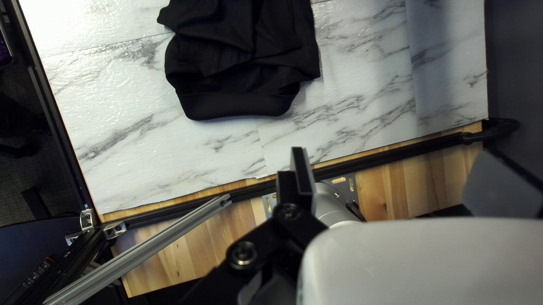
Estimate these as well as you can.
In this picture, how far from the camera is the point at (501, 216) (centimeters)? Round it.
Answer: Maybe 12 cm.
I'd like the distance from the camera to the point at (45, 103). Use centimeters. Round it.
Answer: About 48 cm from the camera.
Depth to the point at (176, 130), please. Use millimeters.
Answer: 513 mm, roughly.
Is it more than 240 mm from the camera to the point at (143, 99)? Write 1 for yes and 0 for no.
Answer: 1
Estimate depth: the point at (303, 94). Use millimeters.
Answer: Its depth is about 535 mm.
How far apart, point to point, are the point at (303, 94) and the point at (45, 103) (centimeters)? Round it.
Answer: Roughly 43 cm.
